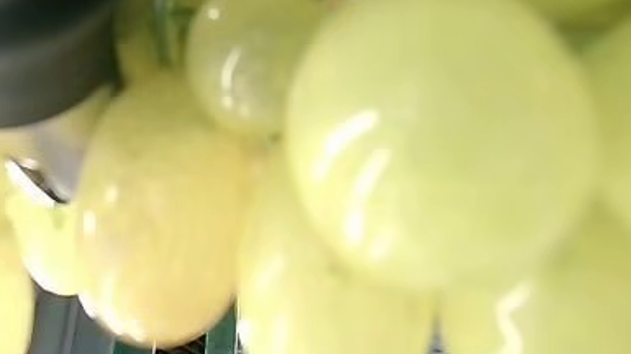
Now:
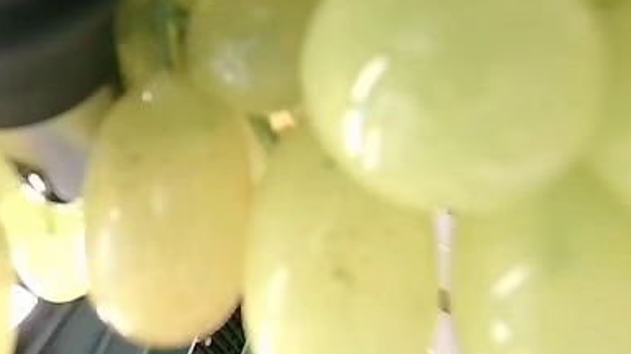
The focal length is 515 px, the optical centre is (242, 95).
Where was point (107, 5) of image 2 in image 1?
on the gripper
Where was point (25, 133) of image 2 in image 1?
on the gripper
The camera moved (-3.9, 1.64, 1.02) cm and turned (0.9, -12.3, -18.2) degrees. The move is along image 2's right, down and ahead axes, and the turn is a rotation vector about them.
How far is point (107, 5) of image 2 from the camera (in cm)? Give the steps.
In image 1: it moves with the camera, so can't triangulate
Depth ≈ 6.8 cm
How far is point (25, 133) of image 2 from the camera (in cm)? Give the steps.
In image 1: it moves with the camera, so can't triangulate
Depth ≈ 8.1 cm
